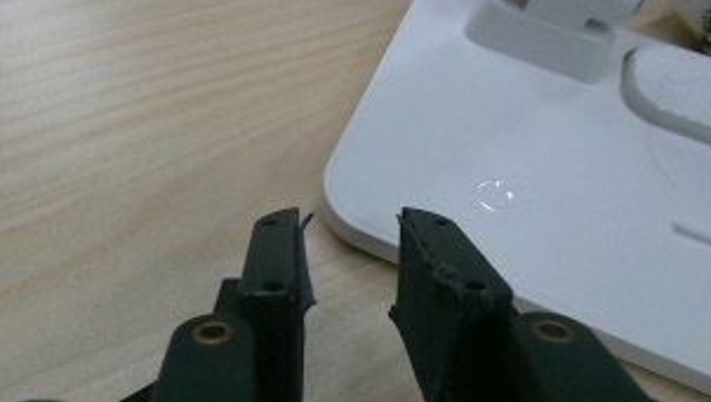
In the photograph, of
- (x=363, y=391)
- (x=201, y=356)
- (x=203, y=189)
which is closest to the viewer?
(x=201, y=356)

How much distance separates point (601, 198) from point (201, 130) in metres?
0.116

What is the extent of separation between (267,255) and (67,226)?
7.7 cm

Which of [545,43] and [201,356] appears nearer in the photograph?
[201,356]

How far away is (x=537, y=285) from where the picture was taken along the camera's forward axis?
0.419 ft

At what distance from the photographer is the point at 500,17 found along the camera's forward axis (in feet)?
0.565

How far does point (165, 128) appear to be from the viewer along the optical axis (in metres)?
0.151

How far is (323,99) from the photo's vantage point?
17.0 centimetres

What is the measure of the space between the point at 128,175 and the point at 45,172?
2.2 centimetres

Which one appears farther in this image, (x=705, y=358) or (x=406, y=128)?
(x=406, y=128)

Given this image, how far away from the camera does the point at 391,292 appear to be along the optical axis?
0.438ft

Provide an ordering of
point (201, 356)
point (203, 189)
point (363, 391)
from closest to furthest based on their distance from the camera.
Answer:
point (201, 356) → point (363, 391) → point (203, 189)

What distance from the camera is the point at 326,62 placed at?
18.2 cm

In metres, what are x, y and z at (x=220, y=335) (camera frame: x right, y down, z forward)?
(-0.018, 0.018, 0.067)

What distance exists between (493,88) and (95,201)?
0.122 metres

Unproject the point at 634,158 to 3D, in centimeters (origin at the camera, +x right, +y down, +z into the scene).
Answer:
(8.0, -1.2, 15.5)

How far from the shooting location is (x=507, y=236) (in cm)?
13.4

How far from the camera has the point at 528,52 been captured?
0.566 feet

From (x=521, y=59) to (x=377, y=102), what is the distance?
0.054 m

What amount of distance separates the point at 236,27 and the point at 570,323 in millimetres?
156

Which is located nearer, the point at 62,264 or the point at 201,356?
the point at 201,356

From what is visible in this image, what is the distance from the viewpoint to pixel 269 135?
0.157 metres

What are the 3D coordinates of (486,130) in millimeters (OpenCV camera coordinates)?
(38, -21, 154)
